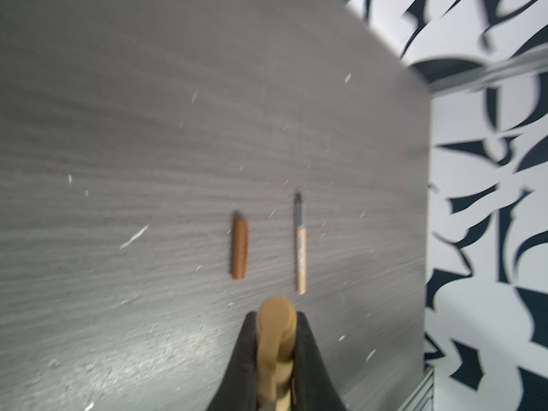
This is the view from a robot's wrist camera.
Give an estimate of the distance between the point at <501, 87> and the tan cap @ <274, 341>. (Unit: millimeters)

Around 801 mm, point to point.

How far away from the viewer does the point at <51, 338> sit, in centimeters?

15.8 cm from the camera.

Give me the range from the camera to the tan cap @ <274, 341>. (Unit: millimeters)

I'd say 69 mm.

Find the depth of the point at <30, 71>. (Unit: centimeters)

It's roughly 14.4 cm from the lens.

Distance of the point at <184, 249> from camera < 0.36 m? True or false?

True

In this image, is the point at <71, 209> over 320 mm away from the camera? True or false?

False

